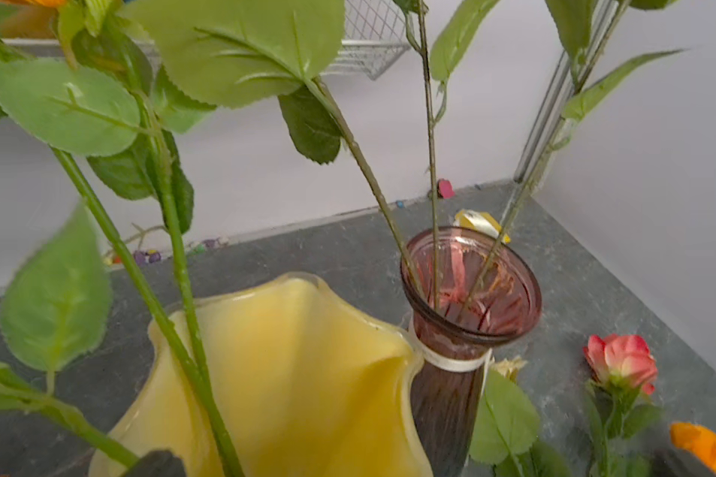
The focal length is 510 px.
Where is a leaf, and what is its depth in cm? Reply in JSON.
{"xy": [244, 28], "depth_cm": 21.5}
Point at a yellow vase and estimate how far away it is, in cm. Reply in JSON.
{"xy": [314, 369], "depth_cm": 28.6}
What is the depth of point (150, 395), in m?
0.226
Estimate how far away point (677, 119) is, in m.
0.668
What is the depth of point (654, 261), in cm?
70.7
